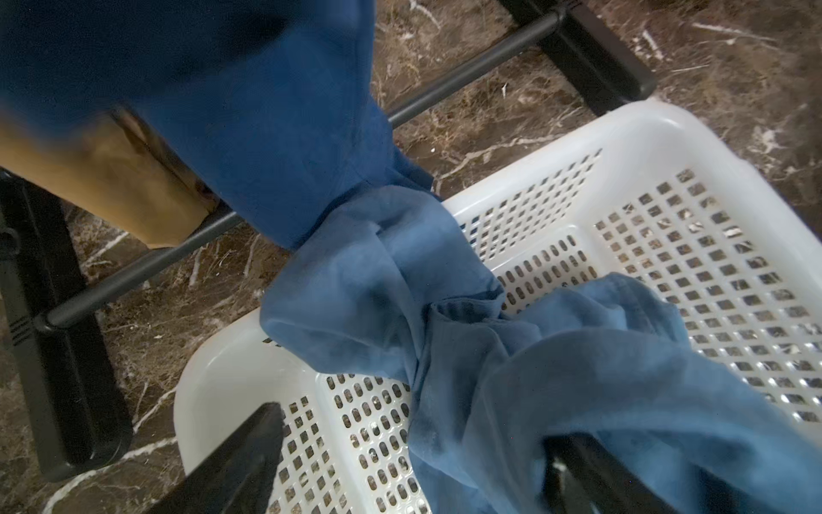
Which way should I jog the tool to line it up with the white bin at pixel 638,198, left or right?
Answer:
right
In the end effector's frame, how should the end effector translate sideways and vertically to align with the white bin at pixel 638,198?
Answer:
right by 17.4 centimeters, then up by 2.6 centimeters
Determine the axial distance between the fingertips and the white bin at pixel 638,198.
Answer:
around 15.0 centimeters
